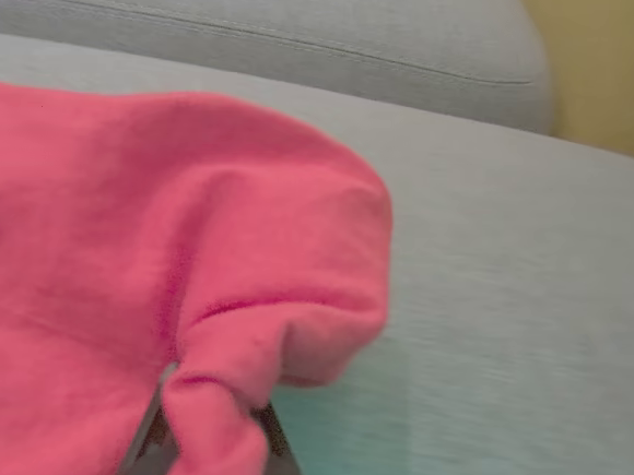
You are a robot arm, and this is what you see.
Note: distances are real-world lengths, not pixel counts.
Euclidean the point at x=523, y=215–the point at x=422, y=384 - 11.7 centimeters
the point at x=523, y=215 depth estimate - 24.8 centimeters
the point at x=415, y=54 camera depth - 43.6 centimeters
foreground pick, the point at x=458, y=440 vs the point at x=608, y=66 - the point at x=458, y=440
d_depth(the point at x=484, y=86, the point at x=422, y=384) - 30.1 centimeters
distance from the point at x=506, y=123 to the point at x=458, y=440 - 36.0 centimeters
